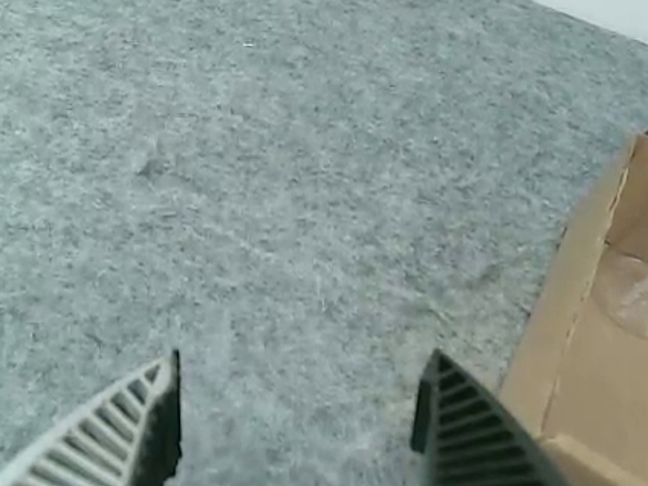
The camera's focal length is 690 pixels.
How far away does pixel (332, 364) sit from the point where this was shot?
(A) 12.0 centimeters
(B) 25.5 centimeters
(B)

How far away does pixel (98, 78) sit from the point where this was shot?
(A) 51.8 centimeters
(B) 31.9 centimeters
(B)

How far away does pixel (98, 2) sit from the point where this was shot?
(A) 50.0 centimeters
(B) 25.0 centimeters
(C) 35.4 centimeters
(C)

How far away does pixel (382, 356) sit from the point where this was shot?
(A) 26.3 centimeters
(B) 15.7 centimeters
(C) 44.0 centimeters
(A)

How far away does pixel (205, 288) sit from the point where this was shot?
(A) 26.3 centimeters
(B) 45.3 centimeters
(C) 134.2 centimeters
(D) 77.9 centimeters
(A)

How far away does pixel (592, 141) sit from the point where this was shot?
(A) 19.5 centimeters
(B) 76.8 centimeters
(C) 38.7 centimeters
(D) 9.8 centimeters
(C)

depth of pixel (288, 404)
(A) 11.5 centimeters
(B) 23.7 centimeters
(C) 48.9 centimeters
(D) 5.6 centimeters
(B)

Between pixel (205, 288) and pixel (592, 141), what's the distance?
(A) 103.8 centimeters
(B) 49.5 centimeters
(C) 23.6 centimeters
(C)

